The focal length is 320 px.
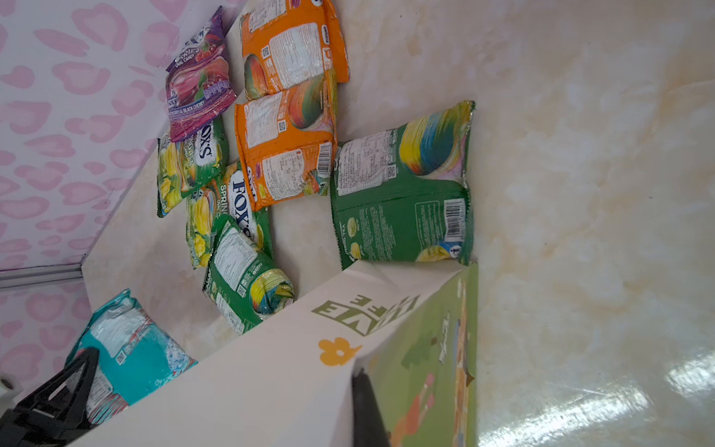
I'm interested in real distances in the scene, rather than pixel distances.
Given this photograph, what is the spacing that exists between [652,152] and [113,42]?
62.0cm

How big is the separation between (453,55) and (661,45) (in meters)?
0.15

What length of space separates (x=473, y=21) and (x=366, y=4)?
12.2 centimetres

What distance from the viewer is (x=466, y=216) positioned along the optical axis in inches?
10.40

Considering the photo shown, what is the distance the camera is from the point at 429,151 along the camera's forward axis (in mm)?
272

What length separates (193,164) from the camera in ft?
1.45

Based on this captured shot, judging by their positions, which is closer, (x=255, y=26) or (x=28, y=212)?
(x=255, y=26)

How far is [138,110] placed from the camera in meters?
0.53

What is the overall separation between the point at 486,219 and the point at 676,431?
0.604 feet

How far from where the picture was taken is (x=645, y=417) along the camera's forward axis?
0.797 feet

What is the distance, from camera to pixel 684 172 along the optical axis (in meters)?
0.23

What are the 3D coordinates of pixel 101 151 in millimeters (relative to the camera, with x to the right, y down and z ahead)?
(-472, -124, 561)

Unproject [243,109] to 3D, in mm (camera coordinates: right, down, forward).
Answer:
(-152, -142, 411)

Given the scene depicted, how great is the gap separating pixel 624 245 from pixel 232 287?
400 mm

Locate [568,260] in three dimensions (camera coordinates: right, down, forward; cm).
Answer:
(16.8, 2.7, 26.2)

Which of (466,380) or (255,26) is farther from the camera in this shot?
(255,26)

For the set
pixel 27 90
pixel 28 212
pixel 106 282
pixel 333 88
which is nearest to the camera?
pixel 333 88

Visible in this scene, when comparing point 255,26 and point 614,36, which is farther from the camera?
point 255,26

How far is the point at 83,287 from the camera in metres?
0.80

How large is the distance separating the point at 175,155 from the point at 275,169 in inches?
8.32

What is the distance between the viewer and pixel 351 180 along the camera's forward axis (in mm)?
319

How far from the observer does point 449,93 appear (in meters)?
0.30

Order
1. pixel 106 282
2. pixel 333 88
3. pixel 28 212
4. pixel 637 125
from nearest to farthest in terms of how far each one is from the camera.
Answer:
pixel 637 125
pixel 333 88
pixel 28 212
pixel 106 282
